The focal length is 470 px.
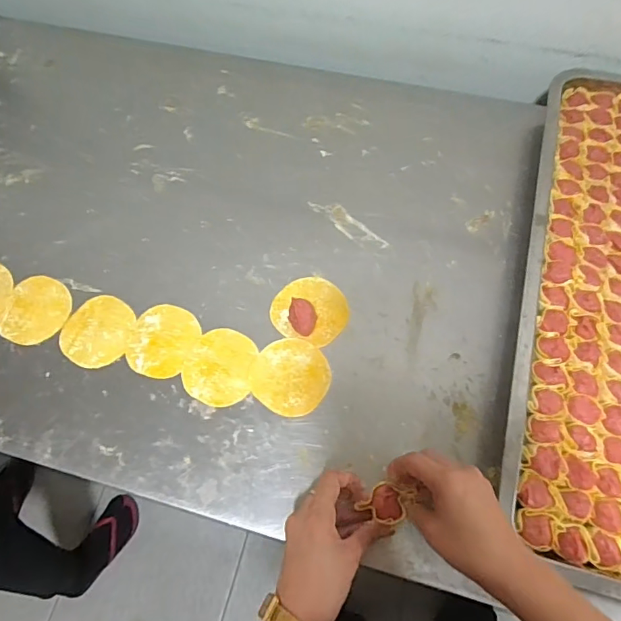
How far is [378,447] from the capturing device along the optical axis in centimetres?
47.0

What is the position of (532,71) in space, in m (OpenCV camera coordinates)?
(0.300, -0.323, 0.638)

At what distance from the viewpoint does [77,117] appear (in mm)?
666

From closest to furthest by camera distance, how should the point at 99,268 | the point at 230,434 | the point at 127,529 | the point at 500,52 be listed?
the point at 230,434
the point at 99,268
the point at 500,52
the point at 127,529

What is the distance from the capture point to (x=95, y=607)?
107.3 cm

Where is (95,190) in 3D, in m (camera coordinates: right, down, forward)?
(-0.279, -0.156, 0.613)

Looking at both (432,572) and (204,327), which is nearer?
(432,572)

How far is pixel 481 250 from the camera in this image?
1.822 feet

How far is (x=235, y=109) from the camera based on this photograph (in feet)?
2.156

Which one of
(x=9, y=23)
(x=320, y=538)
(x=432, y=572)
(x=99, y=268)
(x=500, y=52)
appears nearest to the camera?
(x=320, y=538)

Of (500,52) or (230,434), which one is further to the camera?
(500,52)

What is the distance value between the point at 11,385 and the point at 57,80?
46.1 cm

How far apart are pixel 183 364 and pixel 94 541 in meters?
0.805

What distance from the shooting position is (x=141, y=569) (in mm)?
1094

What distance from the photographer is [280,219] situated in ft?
1.921

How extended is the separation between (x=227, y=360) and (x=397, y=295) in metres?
0.204

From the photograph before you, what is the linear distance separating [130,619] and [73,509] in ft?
1.064

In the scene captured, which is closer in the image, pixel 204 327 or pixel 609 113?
pixel 204 327

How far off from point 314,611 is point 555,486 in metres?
0.237

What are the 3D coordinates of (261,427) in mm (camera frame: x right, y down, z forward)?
(-50, 120, 483)

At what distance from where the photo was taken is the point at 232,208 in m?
0.593

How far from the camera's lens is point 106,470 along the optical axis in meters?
0.470

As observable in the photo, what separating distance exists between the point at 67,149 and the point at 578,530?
73.2 centimetres
